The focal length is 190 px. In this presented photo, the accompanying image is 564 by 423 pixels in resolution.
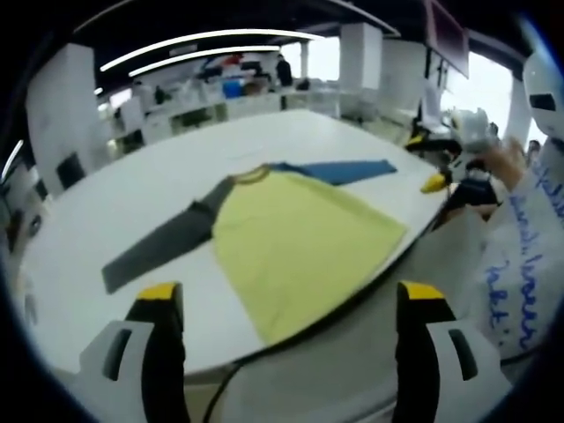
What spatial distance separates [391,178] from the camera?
54.3 centimetres

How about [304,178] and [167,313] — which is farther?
[304,178]

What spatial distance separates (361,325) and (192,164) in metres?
0.71

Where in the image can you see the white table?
[132, 194]

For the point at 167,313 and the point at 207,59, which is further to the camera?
the point at 207,59

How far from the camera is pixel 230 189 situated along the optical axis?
1.615ft

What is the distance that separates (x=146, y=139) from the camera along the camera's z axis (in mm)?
1748

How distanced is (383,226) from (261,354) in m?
0.35

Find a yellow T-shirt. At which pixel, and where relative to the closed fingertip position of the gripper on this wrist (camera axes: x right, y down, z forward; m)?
(300, 238), offset (0.025, 0.013, 0.240)

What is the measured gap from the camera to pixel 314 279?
0.961 feet

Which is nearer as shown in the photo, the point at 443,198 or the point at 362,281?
the point at 362,281

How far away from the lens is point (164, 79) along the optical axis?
4193 millimetres

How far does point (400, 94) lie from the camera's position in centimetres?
359.7

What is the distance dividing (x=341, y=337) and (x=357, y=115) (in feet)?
12.51

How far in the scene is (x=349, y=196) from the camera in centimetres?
44.9

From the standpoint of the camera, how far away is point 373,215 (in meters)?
0.41

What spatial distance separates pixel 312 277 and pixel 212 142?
0.76 metres

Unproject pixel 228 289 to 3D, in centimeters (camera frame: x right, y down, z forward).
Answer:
(-9.9, 13.8, 27.8)

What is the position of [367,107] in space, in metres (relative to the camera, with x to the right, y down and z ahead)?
(1.521, -1.916, 3.043)
